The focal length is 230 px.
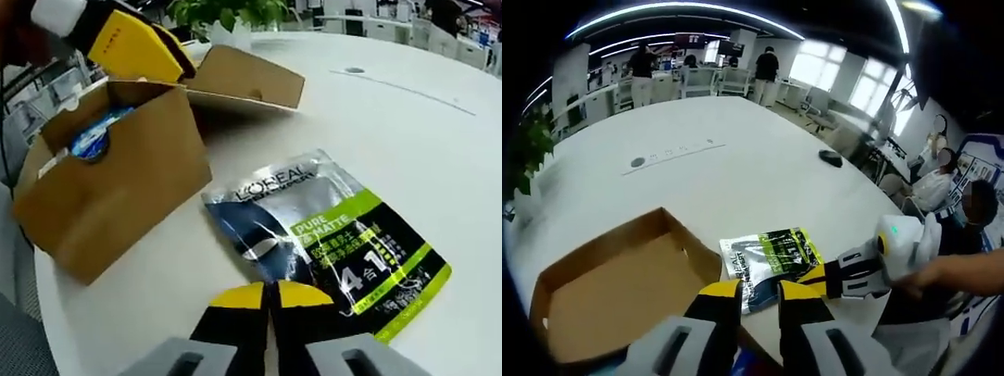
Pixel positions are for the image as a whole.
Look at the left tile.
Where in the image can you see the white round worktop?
(487,142)

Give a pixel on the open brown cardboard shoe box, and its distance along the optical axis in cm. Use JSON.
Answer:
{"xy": [107, 186], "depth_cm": 13.4}

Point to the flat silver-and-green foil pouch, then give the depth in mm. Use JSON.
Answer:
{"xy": [329, 240], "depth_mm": 137}

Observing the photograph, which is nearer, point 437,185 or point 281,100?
point 437,185

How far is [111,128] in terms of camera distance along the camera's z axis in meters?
0.12

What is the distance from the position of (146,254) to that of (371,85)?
0.40m

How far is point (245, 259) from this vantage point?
0.457 ft

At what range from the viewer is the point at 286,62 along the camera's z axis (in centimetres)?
47.6

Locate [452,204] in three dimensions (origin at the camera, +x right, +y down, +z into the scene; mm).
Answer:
(165, 16, 135)

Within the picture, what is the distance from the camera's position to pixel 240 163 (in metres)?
0.22

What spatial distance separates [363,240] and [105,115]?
42.4 cm

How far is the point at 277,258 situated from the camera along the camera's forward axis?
5.28 inches

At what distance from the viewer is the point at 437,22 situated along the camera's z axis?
4.113 feet

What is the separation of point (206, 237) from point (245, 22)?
643mm

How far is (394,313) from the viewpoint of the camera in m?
0.10

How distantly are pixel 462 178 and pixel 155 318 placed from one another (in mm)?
280

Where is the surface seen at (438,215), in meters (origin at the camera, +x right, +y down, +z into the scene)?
(0.144, 0.023, 0.133)

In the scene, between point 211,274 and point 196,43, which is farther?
point 196,43

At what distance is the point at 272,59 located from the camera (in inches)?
20.38

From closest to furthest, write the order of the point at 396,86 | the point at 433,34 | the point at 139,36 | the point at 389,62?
the point at 139,36
the point at 396,86
the point at 389,62
the point at 433,34
